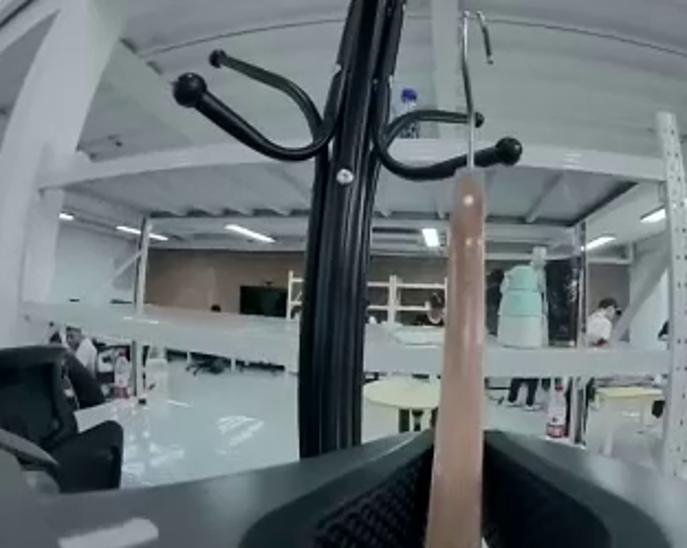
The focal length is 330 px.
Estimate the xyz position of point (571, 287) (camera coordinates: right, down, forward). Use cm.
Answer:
(44.8, 2.9, 55.6)

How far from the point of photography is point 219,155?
0.813m

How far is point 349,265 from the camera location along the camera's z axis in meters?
0.256

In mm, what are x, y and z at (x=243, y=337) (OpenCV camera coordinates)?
(-211, 130, 724)

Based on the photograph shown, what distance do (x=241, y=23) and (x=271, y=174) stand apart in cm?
135.6

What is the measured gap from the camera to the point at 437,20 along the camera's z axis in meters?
1.162

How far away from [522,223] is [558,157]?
22.68 inches

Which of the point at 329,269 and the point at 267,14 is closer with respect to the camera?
the point at 329,269

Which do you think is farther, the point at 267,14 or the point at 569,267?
the point at 267,14

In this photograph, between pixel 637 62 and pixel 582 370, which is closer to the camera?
pixel 582 370

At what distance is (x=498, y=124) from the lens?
2121 mm

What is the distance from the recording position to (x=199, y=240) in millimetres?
5260

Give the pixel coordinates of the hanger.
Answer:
(452, 445)

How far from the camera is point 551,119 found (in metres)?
1.892

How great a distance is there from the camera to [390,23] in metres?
0.269

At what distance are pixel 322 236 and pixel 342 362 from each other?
9.5cm

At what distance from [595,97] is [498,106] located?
65.4cm

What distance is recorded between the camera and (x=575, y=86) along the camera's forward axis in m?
1.496
